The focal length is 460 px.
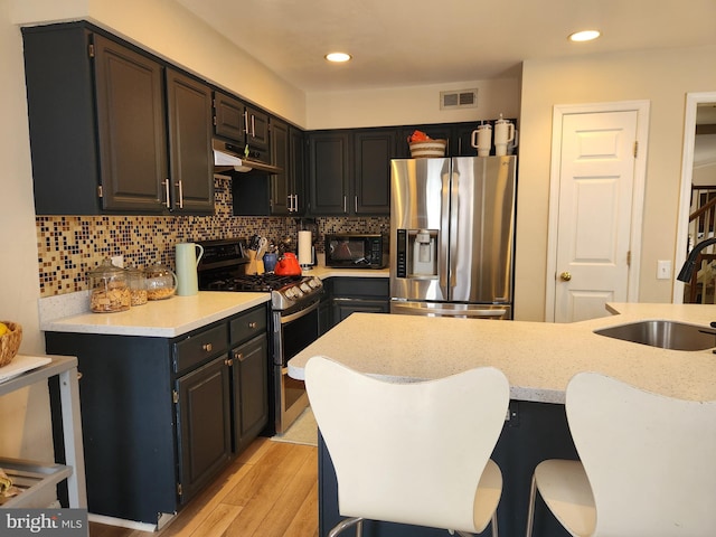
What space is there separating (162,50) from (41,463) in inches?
70.8

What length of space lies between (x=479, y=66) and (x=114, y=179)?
262cm

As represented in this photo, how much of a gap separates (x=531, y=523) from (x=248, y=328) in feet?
5.50

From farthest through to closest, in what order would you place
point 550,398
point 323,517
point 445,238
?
point 445,238 → point 323,517 → point 550,398

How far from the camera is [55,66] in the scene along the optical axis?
1.83 metres

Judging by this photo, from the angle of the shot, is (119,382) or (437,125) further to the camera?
(437,125)

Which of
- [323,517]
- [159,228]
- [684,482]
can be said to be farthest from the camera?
[159,228]

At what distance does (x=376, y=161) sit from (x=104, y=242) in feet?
7.64

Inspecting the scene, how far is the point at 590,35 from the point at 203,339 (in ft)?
9.08

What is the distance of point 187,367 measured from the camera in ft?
6.48

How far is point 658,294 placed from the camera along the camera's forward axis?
10.2ft

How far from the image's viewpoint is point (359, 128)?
4.00 metres

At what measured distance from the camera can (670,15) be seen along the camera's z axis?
97.3 inches

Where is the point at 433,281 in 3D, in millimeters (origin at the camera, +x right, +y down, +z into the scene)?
(560, 95, 3412)

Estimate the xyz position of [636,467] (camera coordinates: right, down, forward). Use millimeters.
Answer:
(558, 399, 924)

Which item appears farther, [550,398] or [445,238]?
[445,238]

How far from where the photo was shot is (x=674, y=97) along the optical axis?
299cm

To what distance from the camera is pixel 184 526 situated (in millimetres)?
2012

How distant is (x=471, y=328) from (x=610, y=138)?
2.10m

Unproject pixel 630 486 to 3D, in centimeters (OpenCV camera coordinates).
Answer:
(56, 45, 94)

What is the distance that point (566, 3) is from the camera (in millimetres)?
2336

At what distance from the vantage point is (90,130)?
184cm

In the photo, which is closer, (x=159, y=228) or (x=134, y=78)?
(x=134, y=78)
